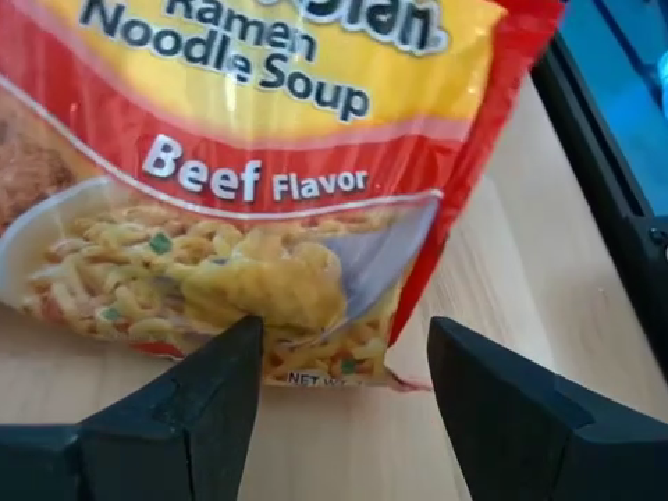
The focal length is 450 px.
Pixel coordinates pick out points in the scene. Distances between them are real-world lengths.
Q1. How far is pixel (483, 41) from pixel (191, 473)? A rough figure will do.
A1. about 11 centimeters

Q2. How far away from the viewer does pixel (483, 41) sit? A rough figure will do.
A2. about 11 centimeters

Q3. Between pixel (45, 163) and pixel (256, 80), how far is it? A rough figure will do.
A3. about 5 centimeters

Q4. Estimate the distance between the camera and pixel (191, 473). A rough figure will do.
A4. about 6 centimeters

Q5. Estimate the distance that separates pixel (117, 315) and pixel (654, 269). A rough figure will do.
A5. about 19 centimeters

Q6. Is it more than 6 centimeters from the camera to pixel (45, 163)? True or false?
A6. true

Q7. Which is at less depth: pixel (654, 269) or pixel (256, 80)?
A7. pixel (256, 80)

